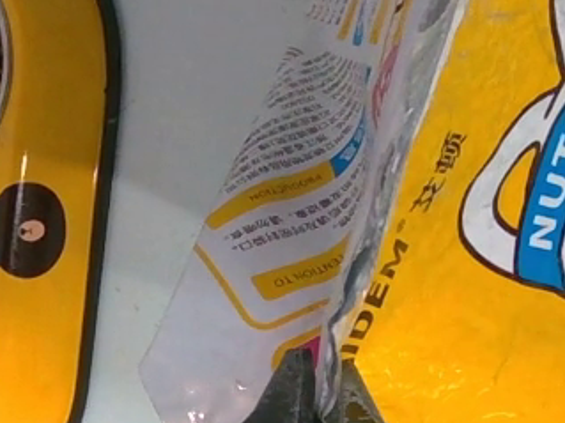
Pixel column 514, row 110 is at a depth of 14.7cm.
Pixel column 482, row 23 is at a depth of 13.0cm.
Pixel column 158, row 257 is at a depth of 43.5cm.
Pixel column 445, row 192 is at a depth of 14.5cm.
